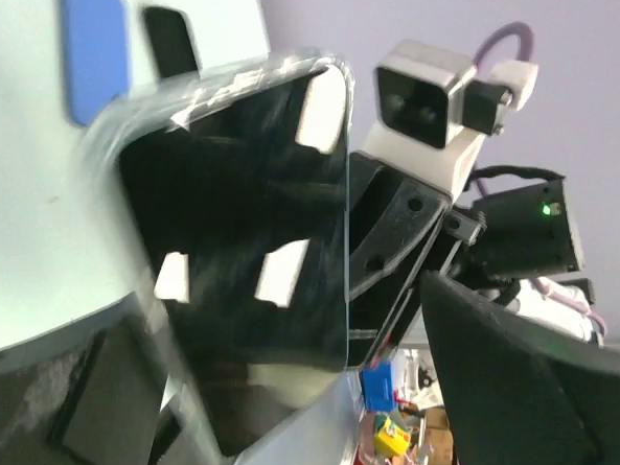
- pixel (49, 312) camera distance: 329 mm
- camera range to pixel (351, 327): 208 mm
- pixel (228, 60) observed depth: 617 mm
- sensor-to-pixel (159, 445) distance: 432 mm
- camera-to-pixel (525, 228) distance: 230 mm
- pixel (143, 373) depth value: 110 mm
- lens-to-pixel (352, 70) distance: 783 mm
